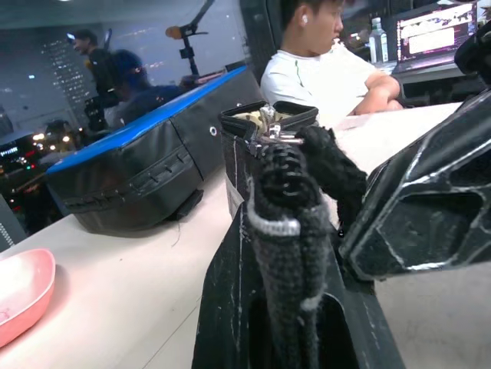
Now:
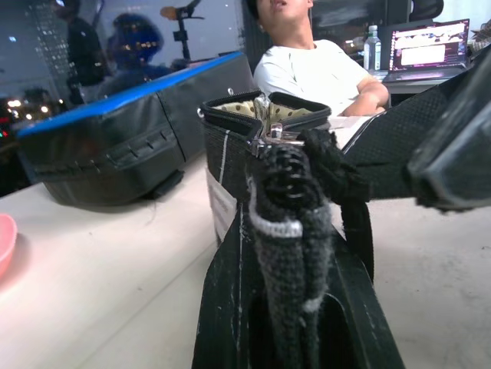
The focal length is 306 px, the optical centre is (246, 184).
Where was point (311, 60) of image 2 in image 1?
[316, 63]
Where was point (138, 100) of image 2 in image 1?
[153, 128]
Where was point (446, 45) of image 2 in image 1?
[455, 27]
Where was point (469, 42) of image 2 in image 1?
[479, 20]
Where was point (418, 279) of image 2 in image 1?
[442, 280]
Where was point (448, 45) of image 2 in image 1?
[457, 27]
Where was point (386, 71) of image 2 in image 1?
[395, 62]
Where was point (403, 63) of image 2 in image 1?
[411, 51]
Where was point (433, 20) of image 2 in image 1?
[439, 3]
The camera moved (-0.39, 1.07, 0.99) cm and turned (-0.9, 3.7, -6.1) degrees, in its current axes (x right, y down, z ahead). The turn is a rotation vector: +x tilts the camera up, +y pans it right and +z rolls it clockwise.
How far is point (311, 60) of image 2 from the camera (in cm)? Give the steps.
In image 1: (316, 63)
Lens distortion: small
Corrected for the turn = (316, 63) rotated by (0.9, -3.7, 6.1) degrees = (308, 66)
Parallax in y = 66 - 60 = 6 px, too small to triangulate
Depth ~ 91.0 cm
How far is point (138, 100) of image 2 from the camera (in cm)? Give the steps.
In image 1: (153, 128)
Lens distortion: small
Corrected for the turn = (153, 128) rotated by (0.9, -3.7, 6.1) degrees = (138, 111)
Parallax in y = 111 - 100 = 11 px
Pixels from centre = 111 - 184 = -73 px
Depth = (focal length * move down - pixels from centre * move ahead) / parallax = (306 * 1.07 - (-73) * 0.99) / 11 = (327.42 - (-72.27)) / 11 = 399.69 / 11 = 36.3 cm
